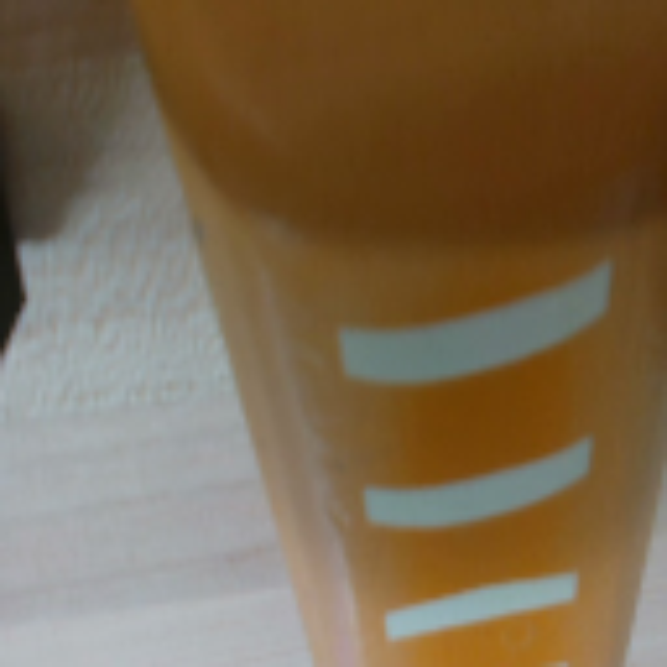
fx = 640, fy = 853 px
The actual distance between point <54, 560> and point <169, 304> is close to 5cm.
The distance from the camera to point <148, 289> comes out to 8cm.
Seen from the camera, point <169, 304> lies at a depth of 8cm.
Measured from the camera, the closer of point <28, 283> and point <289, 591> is point <28, 283>.
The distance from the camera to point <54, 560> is 10cm.
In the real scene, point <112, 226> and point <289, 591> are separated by 6cm, point to point.
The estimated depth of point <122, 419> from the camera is 9cm.
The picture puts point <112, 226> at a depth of 7cm.
